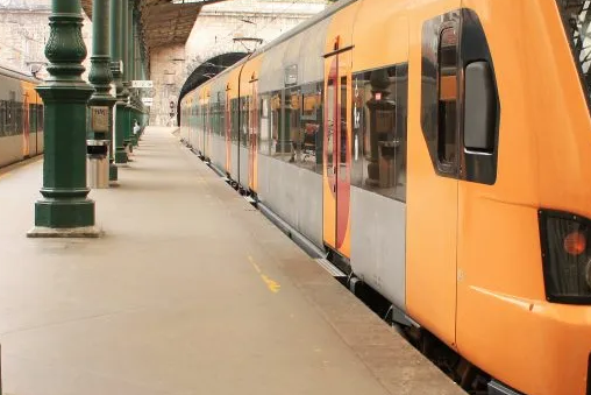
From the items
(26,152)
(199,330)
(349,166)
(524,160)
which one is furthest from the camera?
(26,152)

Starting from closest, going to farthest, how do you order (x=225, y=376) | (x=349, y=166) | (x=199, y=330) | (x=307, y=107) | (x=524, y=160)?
(x=524, y=160)
(x=225, y=376)
(x=199, y=330)
(x=349, y=166)
(x=307, y=107)

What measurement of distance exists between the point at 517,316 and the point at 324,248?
5641mm

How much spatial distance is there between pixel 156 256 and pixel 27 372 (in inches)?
178

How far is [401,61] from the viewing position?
6.29 meters

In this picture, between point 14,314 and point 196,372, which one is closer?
point 196,372

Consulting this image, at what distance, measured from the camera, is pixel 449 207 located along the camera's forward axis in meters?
5.20

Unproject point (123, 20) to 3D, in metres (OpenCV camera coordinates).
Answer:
(-5.41, -5.63, 31.28)

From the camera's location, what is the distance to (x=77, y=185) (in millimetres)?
11914

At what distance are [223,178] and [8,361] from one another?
1896 centimetres

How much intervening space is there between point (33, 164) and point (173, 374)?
80.5 feet

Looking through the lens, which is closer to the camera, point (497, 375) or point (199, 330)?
point (497, 375)

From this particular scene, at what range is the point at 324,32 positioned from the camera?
983cm

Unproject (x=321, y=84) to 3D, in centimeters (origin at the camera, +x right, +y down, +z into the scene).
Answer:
(26, -112, 960)

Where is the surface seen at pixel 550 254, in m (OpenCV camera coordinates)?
(1.09, 0.25, 4.08)

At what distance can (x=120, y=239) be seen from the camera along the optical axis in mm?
11430

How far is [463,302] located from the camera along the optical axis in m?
4.93

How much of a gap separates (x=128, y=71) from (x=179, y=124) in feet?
99.9

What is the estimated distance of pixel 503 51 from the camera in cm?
446

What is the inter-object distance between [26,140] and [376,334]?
2693 centimetres

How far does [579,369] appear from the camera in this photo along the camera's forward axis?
3.96 m

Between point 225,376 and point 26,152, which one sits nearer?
point 225,376

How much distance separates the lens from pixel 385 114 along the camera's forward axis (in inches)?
266
